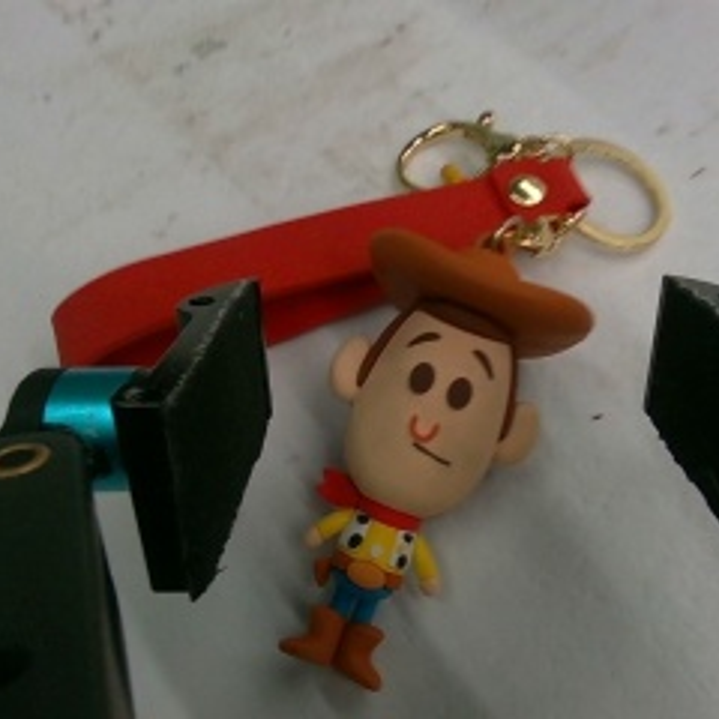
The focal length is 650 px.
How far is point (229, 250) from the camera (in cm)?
12.2
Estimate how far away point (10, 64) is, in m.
0.166
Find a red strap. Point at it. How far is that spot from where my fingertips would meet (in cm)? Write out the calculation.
Where the fingertips would meet: pixel (458, 396), depth ≈ 11.2 cm
Red strap: pixel (304, 256), depth ≈ 12.2 cm
Ahead = object depth - fingertip depth = 12.2 - 11.2 = 1.0 cm
Right of the fingertips ≈ -2.8 cm
Down from the fingertips ≈ -2.6 cm
Distance = sqrt(ahead^2 + right^2 + down^2) = sqrt(1.0^2 + (-2.8)^2 + (-2.6)^2) = 3.9 cm
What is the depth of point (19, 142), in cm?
15.4
